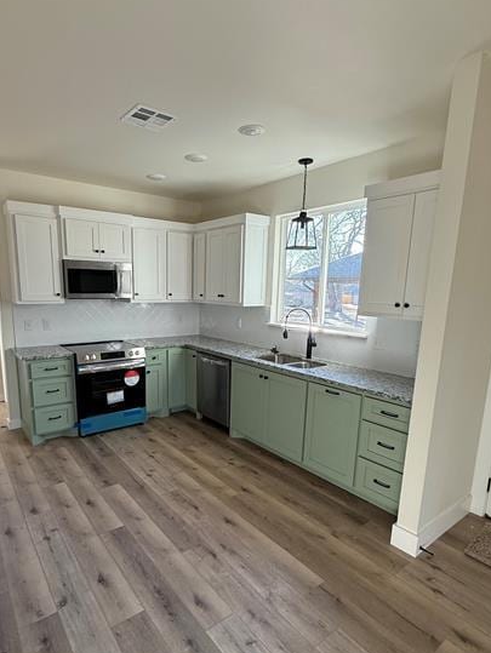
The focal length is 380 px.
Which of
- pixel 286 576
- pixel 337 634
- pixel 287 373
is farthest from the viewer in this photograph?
pixel 287 373

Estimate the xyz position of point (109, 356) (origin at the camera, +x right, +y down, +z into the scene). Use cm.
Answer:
(-146, 34, 391)

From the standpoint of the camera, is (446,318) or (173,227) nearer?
(446,318)

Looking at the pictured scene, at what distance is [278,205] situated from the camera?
14.1 feet

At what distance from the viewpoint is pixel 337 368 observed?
344cm

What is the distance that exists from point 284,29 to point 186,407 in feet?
12.6

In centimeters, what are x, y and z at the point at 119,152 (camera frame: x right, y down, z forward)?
(-111, -149, 335)

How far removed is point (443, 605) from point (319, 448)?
128cm

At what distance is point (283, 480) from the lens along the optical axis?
3.16 m

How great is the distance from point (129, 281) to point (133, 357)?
93 centimetres

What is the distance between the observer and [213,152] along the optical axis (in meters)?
3.38

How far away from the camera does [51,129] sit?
2828 millimetres

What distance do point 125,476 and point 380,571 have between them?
2.02m

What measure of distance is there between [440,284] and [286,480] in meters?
1.95

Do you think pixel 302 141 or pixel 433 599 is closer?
pixel 433 599

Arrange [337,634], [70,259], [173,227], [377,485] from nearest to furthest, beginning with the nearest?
1. [337,634]
2. [377,485]
3. [70,259]
4. [173,227]

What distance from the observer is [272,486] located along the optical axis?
10.00 feet

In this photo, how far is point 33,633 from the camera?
1.58 meters

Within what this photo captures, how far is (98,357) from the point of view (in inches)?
151

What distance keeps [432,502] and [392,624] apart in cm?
84

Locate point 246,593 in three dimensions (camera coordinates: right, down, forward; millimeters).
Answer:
(1, 1451, 1940)

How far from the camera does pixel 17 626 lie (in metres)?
1.61

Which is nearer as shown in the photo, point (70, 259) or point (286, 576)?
point (286, 576)
